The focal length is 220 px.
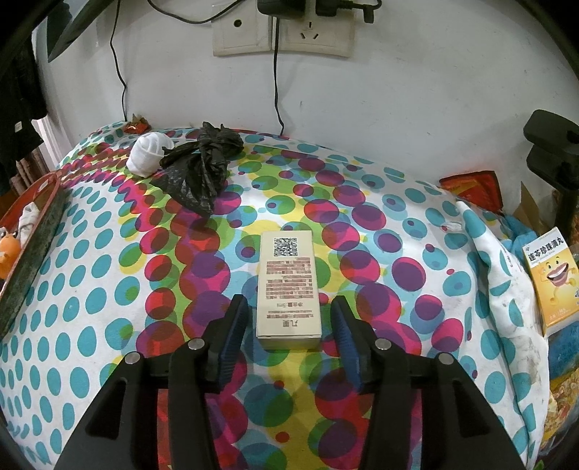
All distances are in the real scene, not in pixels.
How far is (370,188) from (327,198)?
0.048m

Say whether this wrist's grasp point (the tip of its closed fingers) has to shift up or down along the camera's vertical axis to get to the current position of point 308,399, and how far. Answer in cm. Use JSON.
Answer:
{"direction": "down", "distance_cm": 4.2}

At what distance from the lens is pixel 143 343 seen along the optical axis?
0.105m

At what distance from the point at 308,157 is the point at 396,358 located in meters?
0.213

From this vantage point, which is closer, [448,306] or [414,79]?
[448,306]

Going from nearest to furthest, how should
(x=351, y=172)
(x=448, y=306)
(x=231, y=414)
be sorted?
(x=231, y=414) → (x=448, y=306) → (x=351, y=172)

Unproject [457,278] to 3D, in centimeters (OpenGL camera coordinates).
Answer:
(12.1, -2.4, -12.5)

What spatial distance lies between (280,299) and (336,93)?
216mm

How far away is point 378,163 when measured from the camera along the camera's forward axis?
0.749 feet

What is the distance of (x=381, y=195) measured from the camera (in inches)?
7.58

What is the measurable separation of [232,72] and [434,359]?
323 mm

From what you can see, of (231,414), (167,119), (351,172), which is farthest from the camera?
(167,119)

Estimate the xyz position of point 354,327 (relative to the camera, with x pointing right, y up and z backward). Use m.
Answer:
(0.027, -0.034, -0.085)

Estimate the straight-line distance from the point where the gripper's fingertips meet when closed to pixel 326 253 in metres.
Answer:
0.045

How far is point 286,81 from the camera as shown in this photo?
7.99 inches

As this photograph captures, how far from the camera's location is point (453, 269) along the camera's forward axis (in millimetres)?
135

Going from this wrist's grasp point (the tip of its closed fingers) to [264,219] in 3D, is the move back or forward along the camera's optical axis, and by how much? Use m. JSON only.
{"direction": "forward", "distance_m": 0.041}

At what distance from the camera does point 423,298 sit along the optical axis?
127mm

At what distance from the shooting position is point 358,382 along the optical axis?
0.064 m

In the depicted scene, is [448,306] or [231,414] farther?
[448,306]

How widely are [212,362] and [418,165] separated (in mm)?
262

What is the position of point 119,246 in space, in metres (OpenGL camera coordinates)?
(-0.146, -0.001, -0.152)

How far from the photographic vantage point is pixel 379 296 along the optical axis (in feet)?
0.425

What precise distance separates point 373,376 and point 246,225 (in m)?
0.134

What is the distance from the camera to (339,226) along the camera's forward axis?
0.166m

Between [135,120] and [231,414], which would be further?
[135,120]

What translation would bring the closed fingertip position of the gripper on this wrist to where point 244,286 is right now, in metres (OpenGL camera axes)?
(-0.029, 0.011, -0.005)
